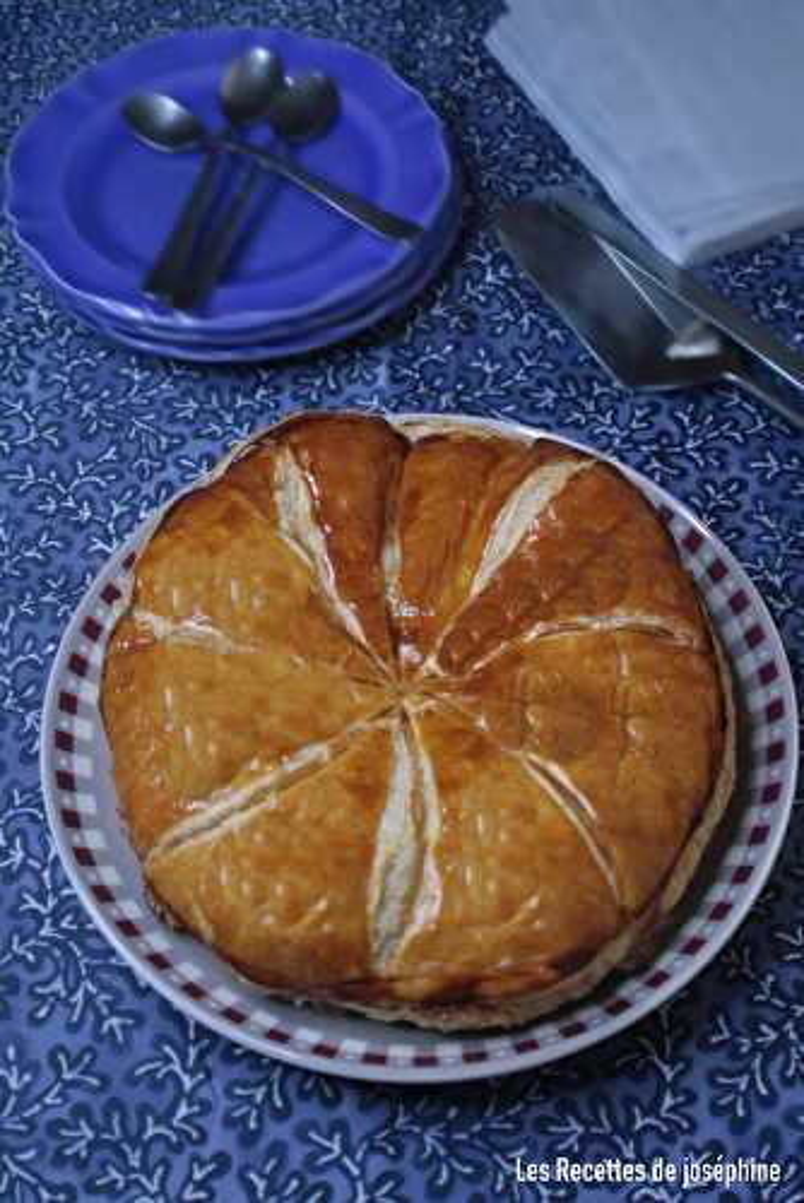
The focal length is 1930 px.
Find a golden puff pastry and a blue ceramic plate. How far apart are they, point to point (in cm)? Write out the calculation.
Golden puff pastry: at (420, 718), depth ~ 69.7 cm
Blue ceramic plate: at (297, 236), depth ~ 91.3 cm
Difference in the image plane ~ 22.2 cm
Depth difference = 91.3 - 69.7 = 21.6 cm
Total distance = sqrt(difference in the image plane**2 + depth difference**2) = sqrt(22.2**2 + 21.6**2) = 31.0 cm
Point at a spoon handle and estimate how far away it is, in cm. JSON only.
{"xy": [338, 196], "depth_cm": 90.6}
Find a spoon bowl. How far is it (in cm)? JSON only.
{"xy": [251, 85], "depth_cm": 95.7}
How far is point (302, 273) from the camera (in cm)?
88.7
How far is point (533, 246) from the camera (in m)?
0.916
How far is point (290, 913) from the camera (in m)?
0.666
